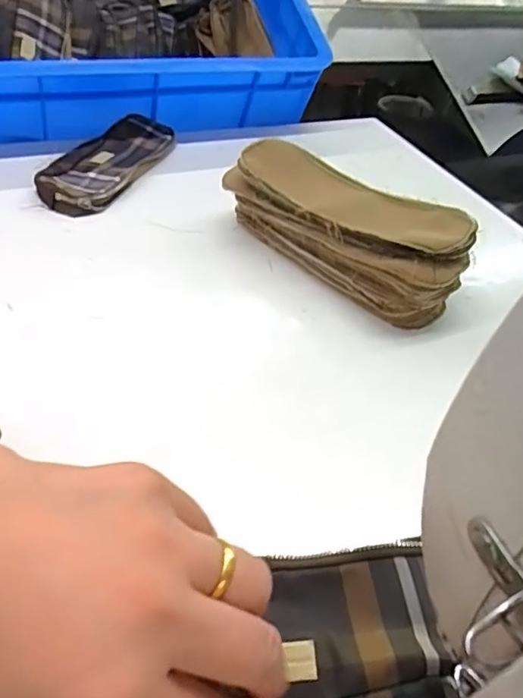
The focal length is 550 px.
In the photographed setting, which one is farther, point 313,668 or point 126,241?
point 126,241

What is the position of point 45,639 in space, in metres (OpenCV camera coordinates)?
(-0.059, 0.080, 0.151)

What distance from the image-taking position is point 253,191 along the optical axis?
44.5cm

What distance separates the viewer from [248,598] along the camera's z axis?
187mm

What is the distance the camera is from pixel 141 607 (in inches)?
6.20

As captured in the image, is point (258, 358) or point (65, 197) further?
point (65, 197)

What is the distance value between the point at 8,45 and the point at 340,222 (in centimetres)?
44.9

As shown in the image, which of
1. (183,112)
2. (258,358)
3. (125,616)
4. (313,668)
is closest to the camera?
(125,616)

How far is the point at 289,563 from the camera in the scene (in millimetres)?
257

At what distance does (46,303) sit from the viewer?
1.280ft

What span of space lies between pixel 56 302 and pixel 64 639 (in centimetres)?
28.1

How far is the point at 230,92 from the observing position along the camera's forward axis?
604 millimetres

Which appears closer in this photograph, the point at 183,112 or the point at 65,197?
the point at 65,197

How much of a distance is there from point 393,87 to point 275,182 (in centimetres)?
67.6

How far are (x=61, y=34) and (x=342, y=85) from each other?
20.31 inches

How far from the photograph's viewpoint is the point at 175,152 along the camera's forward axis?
0.577 metres

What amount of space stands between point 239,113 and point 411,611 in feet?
1.832

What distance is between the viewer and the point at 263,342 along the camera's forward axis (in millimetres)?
403

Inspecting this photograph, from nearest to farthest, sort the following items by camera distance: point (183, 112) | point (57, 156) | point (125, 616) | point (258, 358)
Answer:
point (125, 616)
point (258, 358)
point (57, 156)
point (183, 112)

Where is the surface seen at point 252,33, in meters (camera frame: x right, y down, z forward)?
(-0.011, -0.408, 0.714)

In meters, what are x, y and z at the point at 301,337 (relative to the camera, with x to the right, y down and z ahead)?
(0.029, -0.008, 0.402)

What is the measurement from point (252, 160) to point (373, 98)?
65.4 cm

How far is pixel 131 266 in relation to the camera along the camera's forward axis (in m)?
0.430
